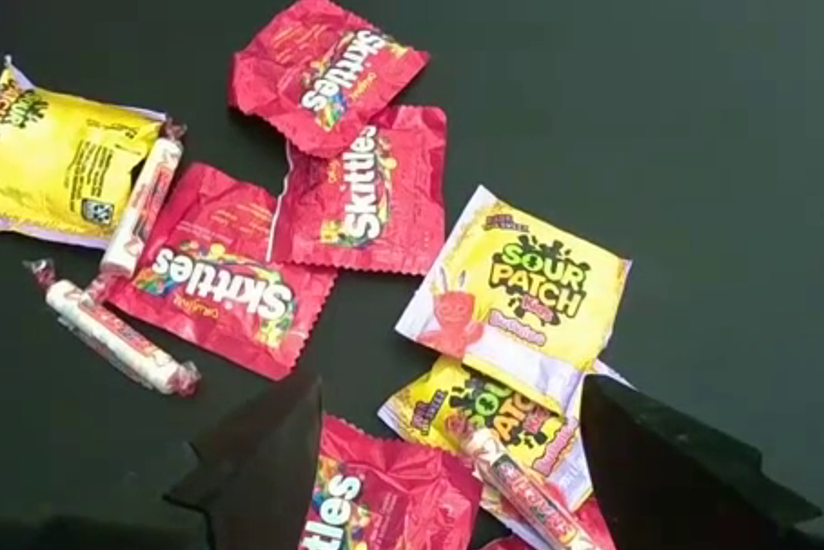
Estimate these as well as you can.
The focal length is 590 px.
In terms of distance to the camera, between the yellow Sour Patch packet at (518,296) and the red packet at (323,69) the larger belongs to the red packet.
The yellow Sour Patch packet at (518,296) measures 7.5 cm across.
